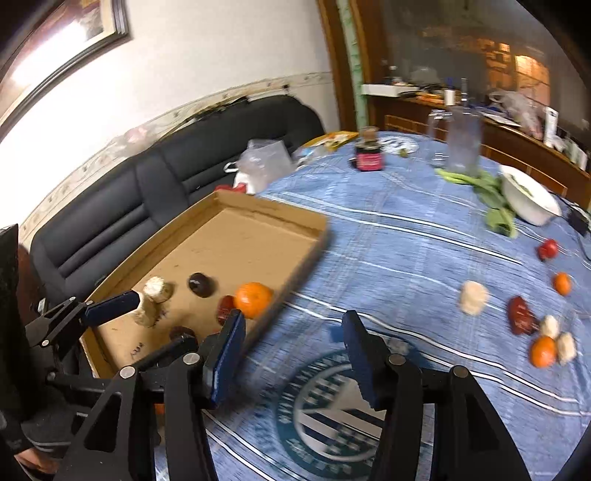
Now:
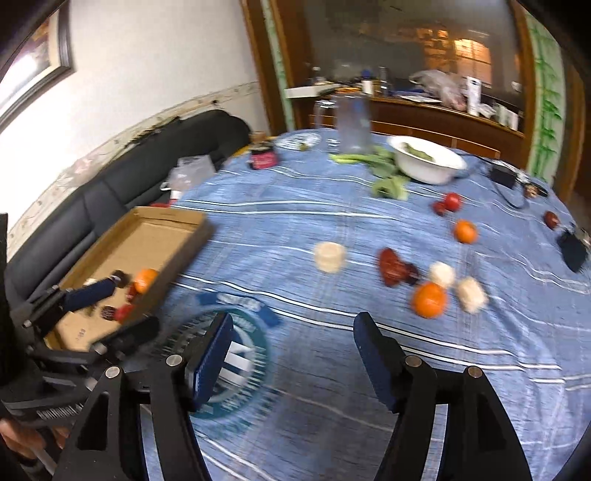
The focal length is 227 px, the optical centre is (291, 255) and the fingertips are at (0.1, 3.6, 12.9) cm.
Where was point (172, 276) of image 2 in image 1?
[287, 295]
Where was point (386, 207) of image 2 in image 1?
[504, 245]
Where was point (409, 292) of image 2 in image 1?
[528, 342]
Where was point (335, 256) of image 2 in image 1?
[482, 300]
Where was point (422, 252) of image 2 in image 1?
[537, 302]
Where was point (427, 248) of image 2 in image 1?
[542, 299]
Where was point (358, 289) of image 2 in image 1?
[493, 336]
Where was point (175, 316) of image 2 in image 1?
[296, 352]
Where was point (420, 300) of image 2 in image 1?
[536, 351]
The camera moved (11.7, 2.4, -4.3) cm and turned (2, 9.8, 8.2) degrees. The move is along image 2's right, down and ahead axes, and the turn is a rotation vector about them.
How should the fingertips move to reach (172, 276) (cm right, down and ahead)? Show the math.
Match in image 1: (287, 295)
Lens distortion: too large to triangulate
Depth ≈ 26.1 cm
Right of the camera ≈ -15.2 cm
Down from the camera ≈ 2.7 cm
From the fingertips = (right, down, depth) - fingertips = (-15.2, 2.7, 26.1) - (0.1, 3.6, 12.9) = (-15.3, -0.9, 13.2) cm
Between the fingers? no
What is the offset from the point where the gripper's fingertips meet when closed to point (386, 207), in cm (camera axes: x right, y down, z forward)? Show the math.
Match in image 1: (504, 245)
Lens distortion: too large to triangulate
Depth ≈ 29.0 cm
Right of the camera ≈ 13.1 cm
Down from the camera ≈ -6.7 cm
From the fingertips = (right, down, depth) - fingertips = (13.1, -6.7, 29.0) - (0.1, 3.6, 12.9) = (13.0, -10.3, 16.1) cm
Between the fingers? no
